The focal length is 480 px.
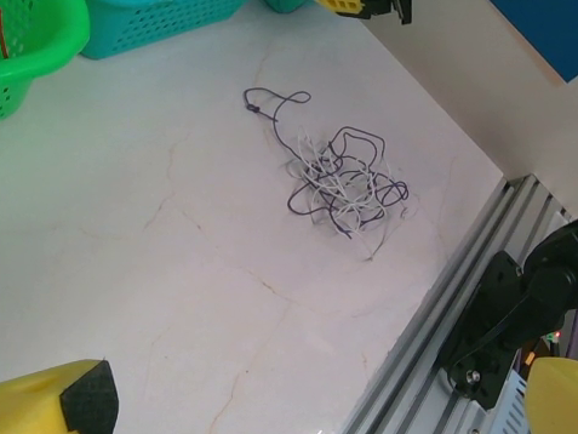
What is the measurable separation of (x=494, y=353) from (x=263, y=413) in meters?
0.255

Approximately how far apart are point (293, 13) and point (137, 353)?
46.9 centimetres

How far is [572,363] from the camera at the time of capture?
84 mm

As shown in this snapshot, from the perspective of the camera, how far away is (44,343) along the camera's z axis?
0.997 feet

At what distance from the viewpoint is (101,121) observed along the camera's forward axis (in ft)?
1.310

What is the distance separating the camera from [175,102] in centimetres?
44.7

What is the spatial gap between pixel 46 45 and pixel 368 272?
32.2 centimetres

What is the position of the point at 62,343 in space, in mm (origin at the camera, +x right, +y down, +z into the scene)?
(-143, 80, 309)

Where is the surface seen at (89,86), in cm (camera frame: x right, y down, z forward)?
(-17.0, -11.1, 41.0)

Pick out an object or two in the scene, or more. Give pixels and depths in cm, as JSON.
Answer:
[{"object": "aluminium rail", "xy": [433, 376], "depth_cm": 43.7}]

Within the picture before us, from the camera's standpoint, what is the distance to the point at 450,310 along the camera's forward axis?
488 mm

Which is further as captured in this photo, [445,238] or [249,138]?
[445,238]

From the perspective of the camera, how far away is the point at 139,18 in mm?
387

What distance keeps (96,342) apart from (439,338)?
31.1 centimetres

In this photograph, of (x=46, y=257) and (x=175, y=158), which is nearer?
(x=46, y=257)

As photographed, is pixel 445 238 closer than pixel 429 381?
No

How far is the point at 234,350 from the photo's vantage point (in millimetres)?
360

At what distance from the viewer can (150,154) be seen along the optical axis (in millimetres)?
407
